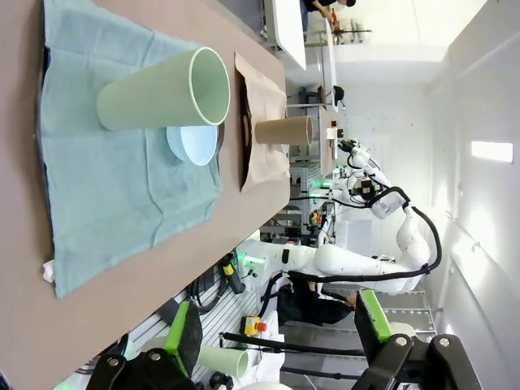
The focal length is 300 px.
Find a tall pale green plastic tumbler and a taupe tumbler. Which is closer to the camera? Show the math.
Tall pale green plastic tumbler: at (183, 91), depth ≈ 26.0 cm
Taupe tumbler: at (291, 130), depth ≈ 79.4 cm
Comparison: 26.0 < 79.4
Answer: tall pale green plastic tumbler
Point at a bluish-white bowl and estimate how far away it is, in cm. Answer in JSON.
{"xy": [192, 142], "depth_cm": 45.7}
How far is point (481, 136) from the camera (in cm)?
251.9
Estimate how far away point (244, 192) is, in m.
0.808
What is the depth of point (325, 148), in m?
2.592
